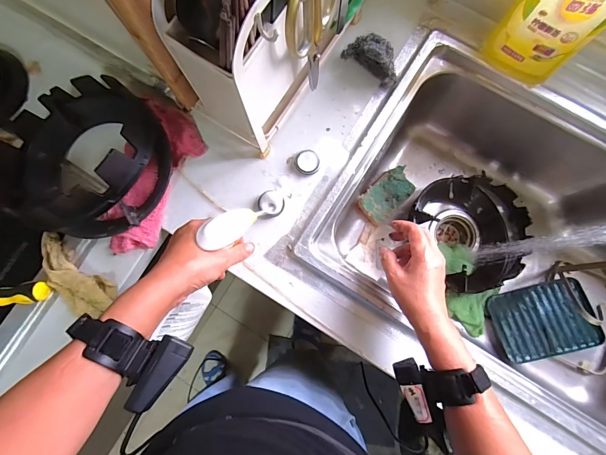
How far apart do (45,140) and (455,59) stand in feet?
2.22

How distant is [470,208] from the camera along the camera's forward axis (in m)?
0.70

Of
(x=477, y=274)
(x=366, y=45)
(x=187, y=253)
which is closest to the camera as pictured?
(x=187, y=253)

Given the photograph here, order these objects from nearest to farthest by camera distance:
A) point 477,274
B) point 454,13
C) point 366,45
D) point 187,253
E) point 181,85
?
point 187,253, point 181,85, point 366,45, point 454,13, point 477,274

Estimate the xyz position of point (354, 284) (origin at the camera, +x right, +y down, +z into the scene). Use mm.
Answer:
(78, 86, 506)

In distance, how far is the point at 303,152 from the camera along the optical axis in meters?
0.53

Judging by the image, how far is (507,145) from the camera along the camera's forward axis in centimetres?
71.0

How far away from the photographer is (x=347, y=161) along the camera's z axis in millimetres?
536

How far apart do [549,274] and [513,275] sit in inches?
3.59

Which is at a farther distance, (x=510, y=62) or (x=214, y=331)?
(x=214, y=331)

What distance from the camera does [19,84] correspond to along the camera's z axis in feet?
1.87

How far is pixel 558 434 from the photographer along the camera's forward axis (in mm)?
471

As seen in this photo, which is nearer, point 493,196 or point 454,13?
point 454,13

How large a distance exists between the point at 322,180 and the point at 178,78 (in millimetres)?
249

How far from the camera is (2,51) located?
0.56 meters

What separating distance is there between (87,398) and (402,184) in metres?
0.62

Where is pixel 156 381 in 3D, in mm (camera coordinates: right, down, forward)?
(-135, 143, 309)

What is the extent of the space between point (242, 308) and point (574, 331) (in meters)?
1.01

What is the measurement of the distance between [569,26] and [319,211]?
1.324ft

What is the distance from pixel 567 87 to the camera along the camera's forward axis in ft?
1.79

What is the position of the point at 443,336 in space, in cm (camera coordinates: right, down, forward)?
(16.0, 12.4, 38.0)

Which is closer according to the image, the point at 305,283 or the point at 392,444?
the point at 305,283

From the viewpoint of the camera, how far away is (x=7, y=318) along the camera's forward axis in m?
0.51
